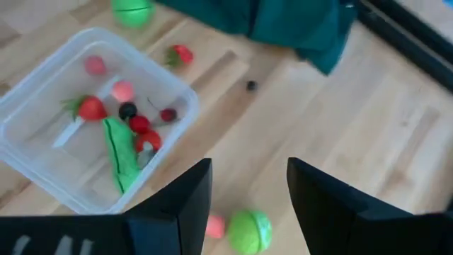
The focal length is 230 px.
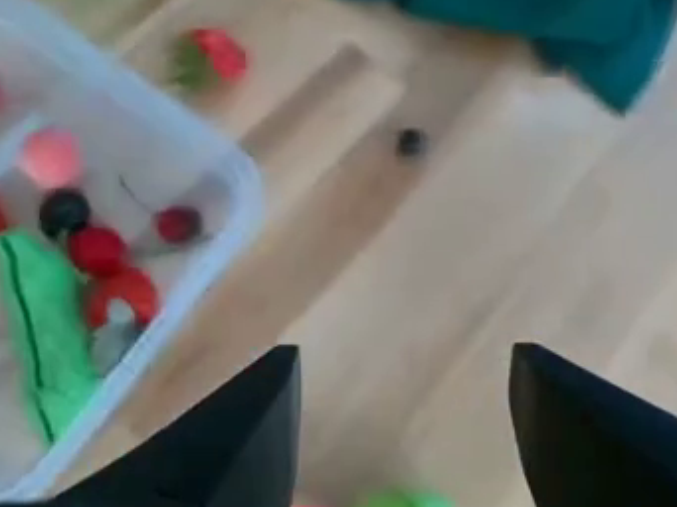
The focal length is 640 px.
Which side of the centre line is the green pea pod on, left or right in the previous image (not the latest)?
left

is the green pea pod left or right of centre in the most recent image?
left

